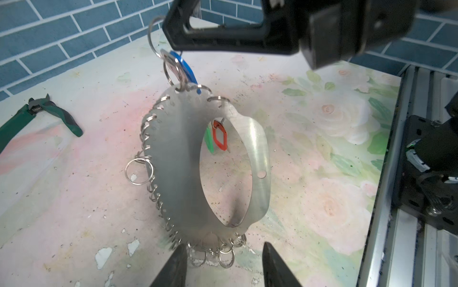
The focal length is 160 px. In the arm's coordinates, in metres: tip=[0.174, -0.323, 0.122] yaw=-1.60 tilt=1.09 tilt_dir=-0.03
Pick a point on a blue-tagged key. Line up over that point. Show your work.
Blue-tagged key: pixel (185, 67)
Going straight down, the gripper lands at: (220, 266)
Gap right in the picture ≈ -0.026 m
Gap up in the picture ≈ 0.109 m
Picture right, in the arm's axes = (cos(yaw), sin(yaw)) = (cos(-1.60), sin(-1.60)) = (-0.029, -1.000)
Picture up, in the arm's axes = (-sin(yaw), cos(yaw)) = (1.000, -0.029)
Move = gap right * picture right + gap up * picture up = -0.026 * (-0.029, -1.000) + 0.109 * (1.000, -0.029) = (0.110, 0.023) m
Target = tip + move = (0.174, -0.323) + (0.110, 0.023) = (0.284, -0.300) m
Length of the move = sqrt(0.110^2 + 0.023^2) = 0.112 m
Lined up before moving (within 0.02 m)? 0.112 >= 0.02, so no
